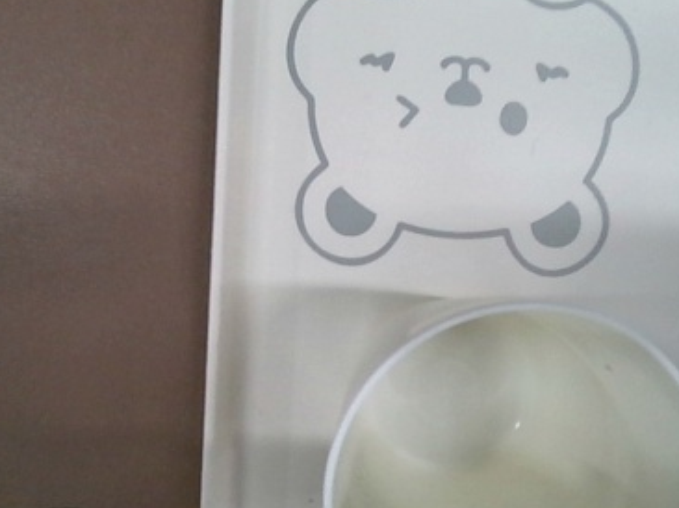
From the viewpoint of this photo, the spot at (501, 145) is 215 millimetres away.
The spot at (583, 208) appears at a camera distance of 217 millimetres.
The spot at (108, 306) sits 216 millimetres from the camera.
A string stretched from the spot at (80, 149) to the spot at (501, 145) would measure 125 millimetres.
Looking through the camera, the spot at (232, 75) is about 207 millimetres away.
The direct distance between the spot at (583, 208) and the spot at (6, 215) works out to 173 millimetres.
